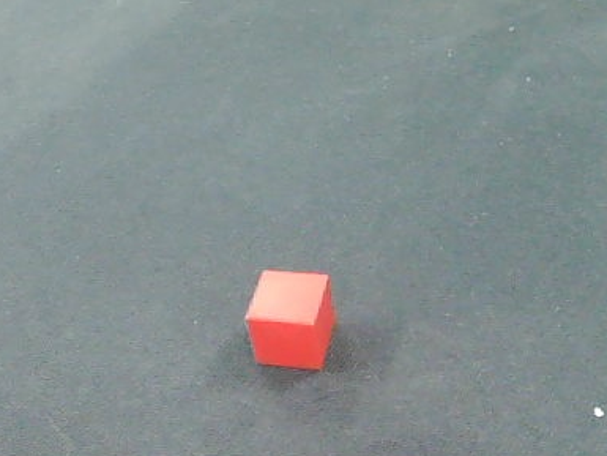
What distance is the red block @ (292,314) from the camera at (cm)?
36.7
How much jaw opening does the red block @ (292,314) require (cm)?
4.4
